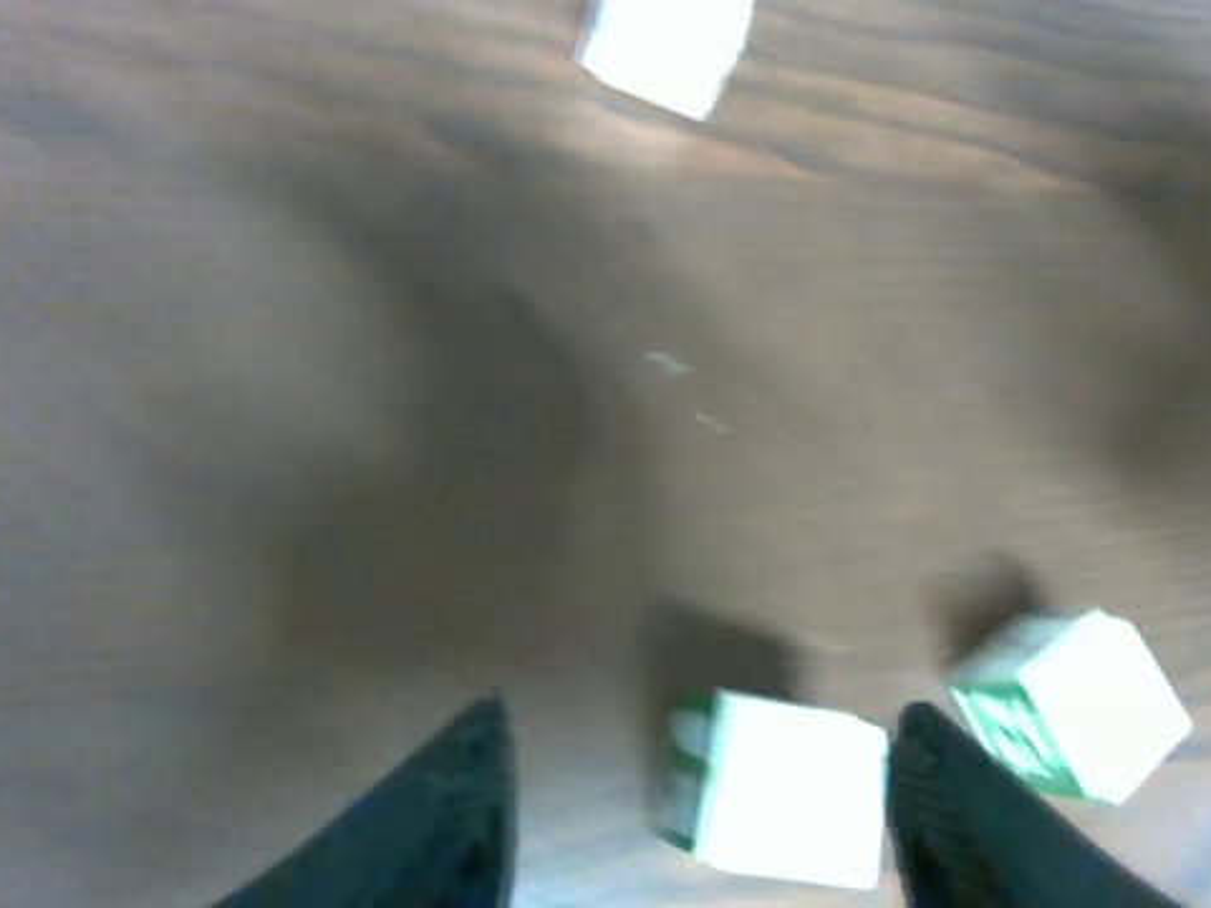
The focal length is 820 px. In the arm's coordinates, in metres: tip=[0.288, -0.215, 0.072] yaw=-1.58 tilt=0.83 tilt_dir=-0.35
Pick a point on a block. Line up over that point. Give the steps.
Block: at (1063, 692)
Going straight down, the gripper lands at: (556, 733)
Gap right in the picture ≈ 0.105 m
Gap up in the picture ≈ 0.010 m
Picture right, in the arm's axes = (cos(yaw), sin(yaw)) = (cos(-1.58), sin(-1.58)) = (-0.009, -1.000)
Picture up, in the arm's axes = (-sin(yaw), cos(yaw)) = (1.000, -0.009)
Move = gap right × picture right + gap up × picture up = 0.105 × (-0.009, -1.000) + 0.010 × (1.000, -0.009) = (0.009, -0.105) m
Goal = tip + move = (0.288, -0.215) + (0.009, -0.105) = (0.297, -0.320) m
Length of the move = √(0.009² + (-0.105)²) = 0.105 m
Lined up before moving (within 0.02 m)? 0.105 ≥ 0.02, so no
